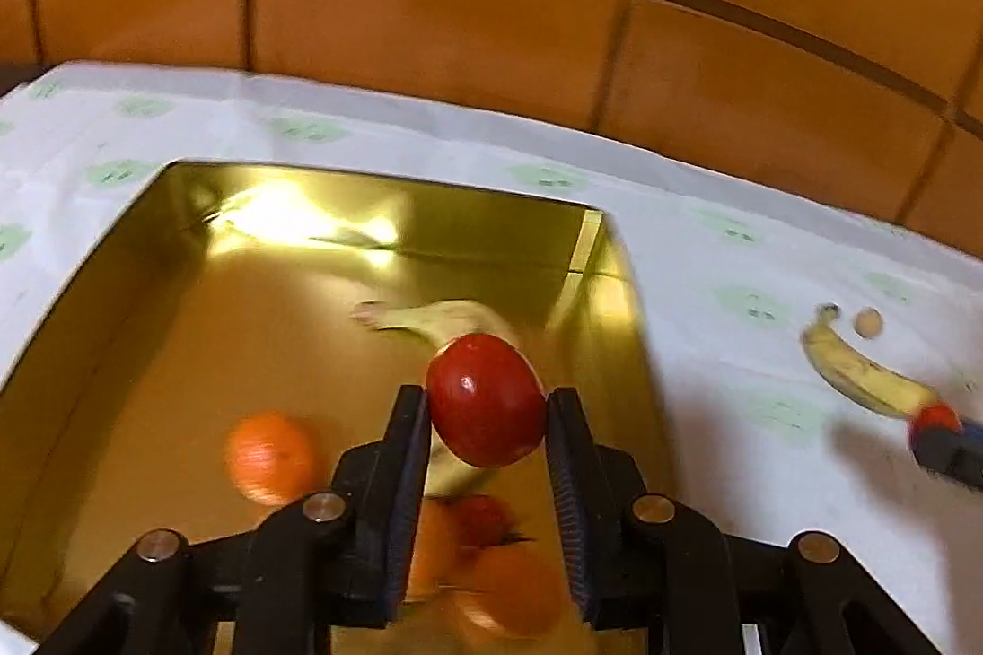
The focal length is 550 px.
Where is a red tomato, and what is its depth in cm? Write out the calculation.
Position in the image: (487, 402)
Edge pixels: (454, 340), (515, 461)
Span in pixels = √((515 − 454)² + (461 − 340)²) = 136 px
True span ≈ 3.1 cm
Depth = focal length × true span ÷ span in pixels = 550 × 3.1 ÷ 136 = 12.5 cm
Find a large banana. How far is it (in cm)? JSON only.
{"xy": [865, 382], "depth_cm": 29.5}
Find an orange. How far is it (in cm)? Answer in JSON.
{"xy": [272, 459], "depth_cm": 18.9}
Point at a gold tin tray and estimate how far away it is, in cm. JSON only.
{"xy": [207, 310], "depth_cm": 28.2}
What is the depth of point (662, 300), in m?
0.356
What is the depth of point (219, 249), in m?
0.318
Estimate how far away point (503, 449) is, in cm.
11.7
